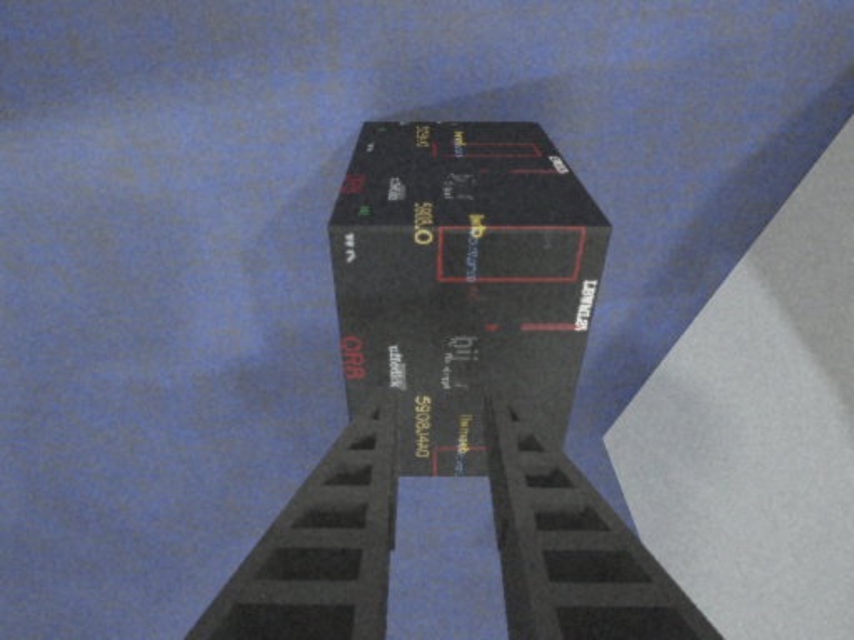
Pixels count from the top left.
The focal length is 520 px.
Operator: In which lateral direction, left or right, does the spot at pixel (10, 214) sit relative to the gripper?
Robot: left
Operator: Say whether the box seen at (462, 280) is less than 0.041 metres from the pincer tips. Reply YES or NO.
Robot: YES
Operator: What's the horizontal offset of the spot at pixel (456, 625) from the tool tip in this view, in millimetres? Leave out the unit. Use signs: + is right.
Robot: +14
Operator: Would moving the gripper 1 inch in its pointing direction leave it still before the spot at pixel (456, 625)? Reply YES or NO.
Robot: YES
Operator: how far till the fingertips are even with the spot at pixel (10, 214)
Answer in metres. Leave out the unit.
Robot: 0.073
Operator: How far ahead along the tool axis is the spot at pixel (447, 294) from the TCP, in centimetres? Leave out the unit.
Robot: 0.6
